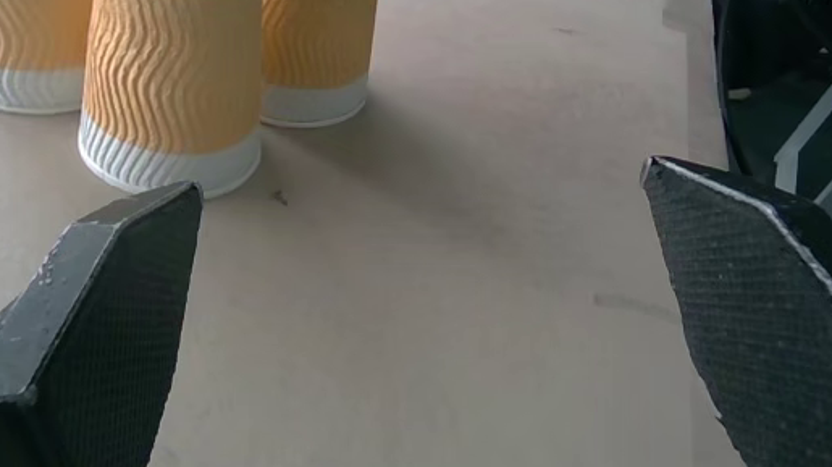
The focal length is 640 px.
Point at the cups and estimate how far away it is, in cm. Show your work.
Pixel: (170, 46)
Edge pixels: (88, 44), (261, 59)
Apparent size = √((261 - 88)² + (59 - 44)²) = 174 px
Real size ≈ 5.8 cm
Distance = focal length × real size / apparent size = 640 × 5.8 / 174 = 21.3 cm
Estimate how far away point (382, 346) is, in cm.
19.8
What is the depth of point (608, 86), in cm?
38.8
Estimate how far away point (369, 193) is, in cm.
25.9
